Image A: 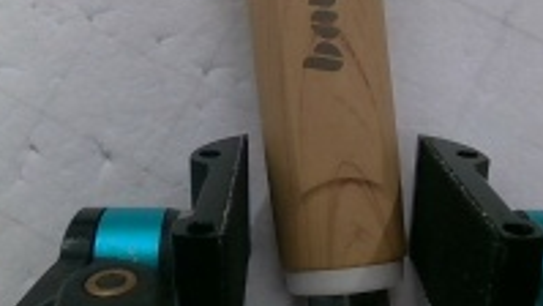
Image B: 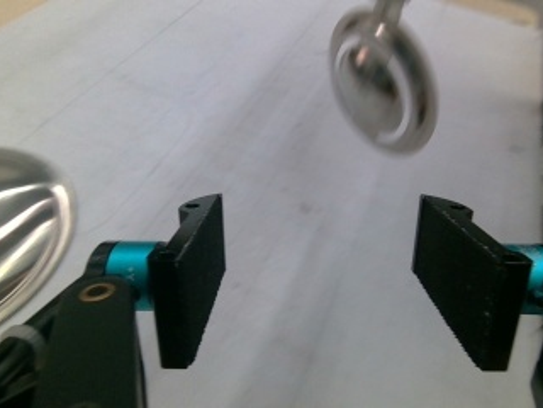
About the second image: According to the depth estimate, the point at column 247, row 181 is 0.27 meters from the camera.
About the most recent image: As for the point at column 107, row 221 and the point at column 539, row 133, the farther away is the point at column 539, row 133.
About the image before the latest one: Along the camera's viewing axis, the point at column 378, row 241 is 0.08 meters out.
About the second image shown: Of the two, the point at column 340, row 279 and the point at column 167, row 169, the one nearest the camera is the point at column 340, row 279.
